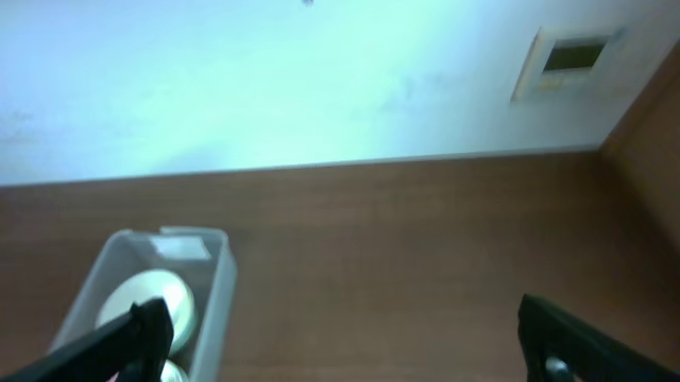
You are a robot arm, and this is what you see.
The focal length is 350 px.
the small rectangular wall plate seen at (573, 55)/pixel (527, 185) farther from lens = Pixel (527, 185)
nearer the camera, pixel (392, 64) or pixel (363, 201) = Pixel (392, 64)
viewer distance to pixel (425, 55) = 52.3 cm
